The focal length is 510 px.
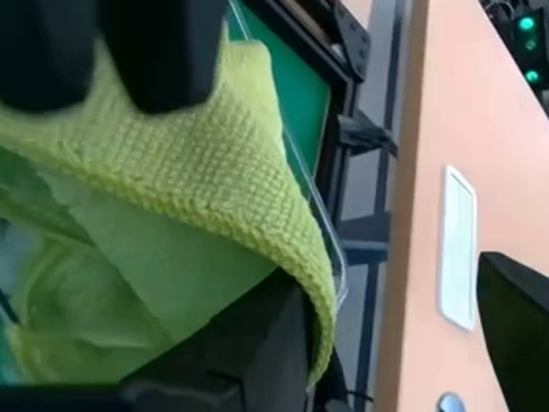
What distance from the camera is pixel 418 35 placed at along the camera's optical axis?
0.622 meters

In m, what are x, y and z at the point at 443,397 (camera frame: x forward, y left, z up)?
(0.488, -0.170, -0.191)

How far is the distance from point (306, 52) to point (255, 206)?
38.7cm

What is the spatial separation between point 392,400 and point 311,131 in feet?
0.820

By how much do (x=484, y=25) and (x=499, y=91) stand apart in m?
0.112

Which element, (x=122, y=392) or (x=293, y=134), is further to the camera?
(x=293, y=134)

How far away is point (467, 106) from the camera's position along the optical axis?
0.674 m

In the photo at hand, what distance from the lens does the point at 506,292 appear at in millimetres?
83

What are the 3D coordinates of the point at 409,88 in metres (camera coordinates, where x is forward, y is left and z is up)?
(0.588, -0.163, 0.142)

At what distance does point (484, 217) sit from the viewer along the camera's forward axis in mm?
651

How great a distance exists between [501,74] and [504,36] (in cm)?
280.1

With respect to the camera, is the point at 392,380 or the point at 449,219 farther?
the point at 449,219

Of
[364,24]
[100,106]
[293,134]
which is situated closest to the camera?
[100,106]

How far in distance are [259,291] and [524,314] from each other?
0.043 metres

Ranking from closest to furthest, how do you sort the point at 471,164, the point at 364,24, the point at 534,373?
the point at 534,373 → the point at 364,24 → the point at 471,164

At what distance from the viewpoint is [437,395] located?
0.483 metres

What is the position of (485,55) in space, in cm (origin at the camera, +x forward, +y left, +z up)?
(77.4, -34.4, 24.5)

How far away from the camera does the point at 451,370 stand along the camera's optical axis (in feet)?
1.683

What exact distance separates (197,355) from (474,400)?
564 millimetres

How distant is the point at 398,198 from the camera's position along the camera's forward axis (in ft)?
1.741

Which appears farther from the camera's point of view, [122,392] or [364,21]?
[364,21]

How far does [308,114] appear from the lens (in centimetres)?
44.7

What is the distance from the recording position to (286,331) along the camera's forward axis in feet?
0.261
